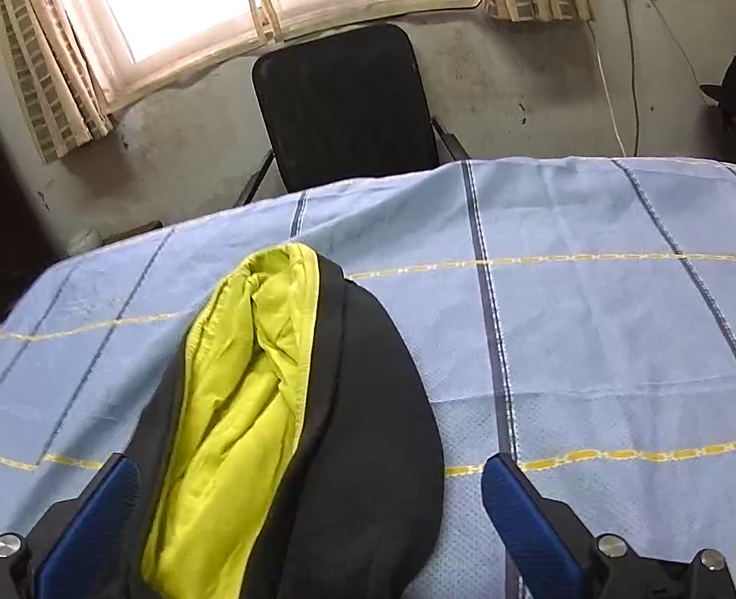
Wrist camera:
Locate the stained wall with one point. <178, 128>
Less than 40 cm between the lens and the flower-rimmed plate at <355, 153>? no flower-rimmed plate in this image
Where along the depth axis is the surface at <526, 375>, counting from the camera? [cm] 20.3
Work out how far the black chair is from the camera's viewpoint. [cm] 99.0
